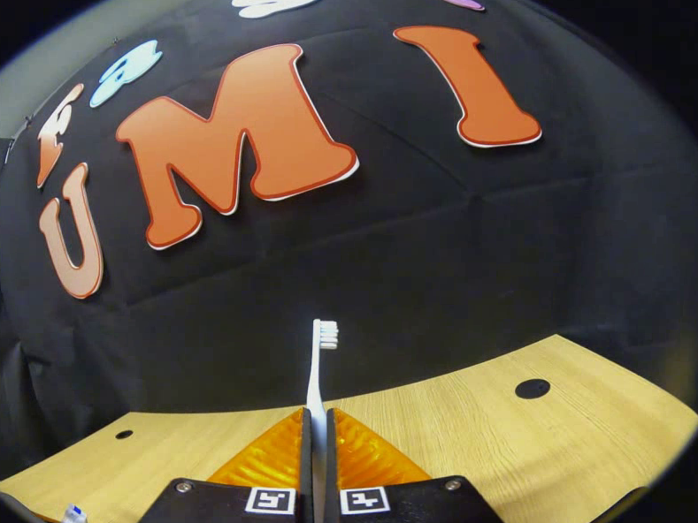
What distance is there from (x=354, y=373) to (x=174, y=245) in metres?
0.374

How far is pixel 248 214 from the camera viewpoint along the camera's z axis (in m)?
0.373

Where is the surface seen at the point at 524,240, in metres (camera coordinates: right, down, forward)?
(0.265, -0.043, 0.372)

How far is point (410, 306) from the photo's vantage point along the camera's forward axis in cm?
40.4

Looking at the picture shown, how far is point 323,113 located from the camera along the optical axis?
0.335m

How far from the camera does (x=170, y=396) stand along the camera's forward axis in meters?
0.470

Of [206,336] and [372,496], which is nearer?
[372,496]

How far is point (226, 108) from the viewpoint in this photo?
32.8cm

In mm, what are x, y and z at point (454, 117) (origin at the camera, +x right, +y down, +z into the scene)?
(151, -230, 330)

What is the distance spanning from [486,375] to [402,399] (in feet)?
0.482

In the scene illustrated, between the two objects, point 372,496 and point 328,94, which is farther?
point 328,94

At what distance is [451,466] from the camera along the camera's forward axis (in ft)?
0.719

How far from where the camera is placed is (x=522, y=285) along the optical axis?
39.0cm

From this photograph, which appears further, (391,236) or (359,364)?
(359,364)

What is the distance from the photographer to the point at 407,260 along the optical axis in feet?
1.271

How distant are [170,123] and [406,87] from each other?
0.351 metres

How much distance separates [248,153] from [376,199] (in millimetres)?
187

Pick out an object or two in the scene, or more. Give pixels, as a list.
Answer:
- toothbrush [315, 382]
